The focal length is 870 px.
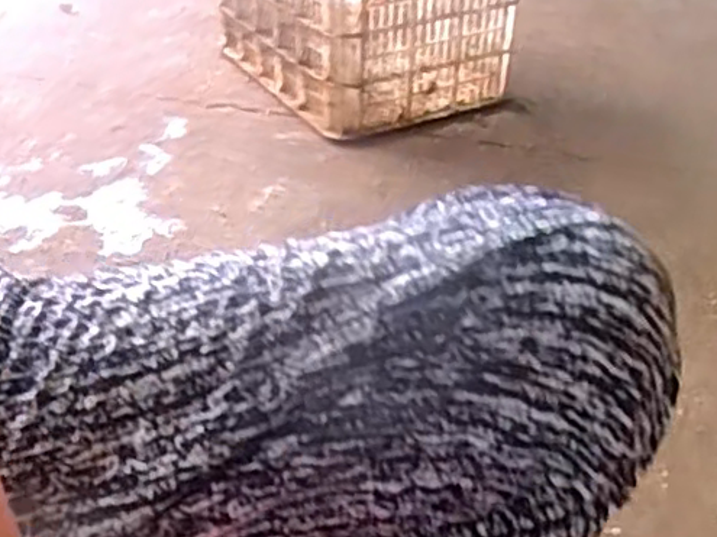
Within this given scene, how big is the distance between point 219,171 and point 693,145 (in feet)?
2.510

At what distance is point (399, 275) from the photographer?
0.351 metres

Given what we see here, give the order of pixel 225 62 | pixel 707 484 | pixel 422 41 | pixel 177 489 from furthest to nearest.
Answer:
pixel 225 62 > pixel 422 41 > pixel 707 484 > pixel 177 489

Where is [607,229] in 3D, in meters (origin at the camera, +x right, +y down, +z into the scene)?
(0.098, -0.016, 0.362)

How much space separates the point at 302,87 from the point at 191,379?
3.671 ft

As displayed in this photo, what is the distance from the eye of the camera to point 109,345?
13.70 inches

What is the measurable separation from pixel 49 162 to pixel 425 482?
1073mm

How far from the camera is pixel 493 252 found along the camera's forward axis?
0.350m

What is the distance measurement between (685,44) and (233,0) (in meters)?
0.828

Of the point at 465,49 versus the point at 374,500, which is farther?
the point at 465,49

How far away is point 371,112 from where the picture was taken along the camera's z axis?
1350 millimetres

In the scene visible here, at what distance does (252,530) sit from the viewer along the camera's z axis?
359mm

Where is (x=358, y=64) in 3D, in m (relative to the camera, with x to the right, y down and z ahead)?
(-0.001, -0.297, 1.269)

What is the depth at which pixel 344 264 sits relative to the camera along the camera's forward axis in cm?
35.8

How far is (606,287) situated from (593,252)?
15mm

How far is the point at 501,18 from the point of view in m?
1.373

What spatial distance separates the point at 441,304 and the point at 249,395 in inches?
3.21

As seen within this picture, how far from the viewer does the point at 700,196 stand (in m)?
1.489

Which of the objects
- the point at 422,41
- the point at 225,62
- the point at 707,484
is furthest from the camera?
the point at 225,62

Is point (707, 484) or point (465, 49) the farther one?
point (465, 49)

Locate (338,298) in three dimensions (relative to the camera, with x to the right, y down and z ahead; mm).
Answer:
(-8, 12, 347)

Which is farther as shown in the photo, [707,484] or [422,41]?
[422,41]

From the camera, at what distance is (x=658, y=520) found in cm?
83.0
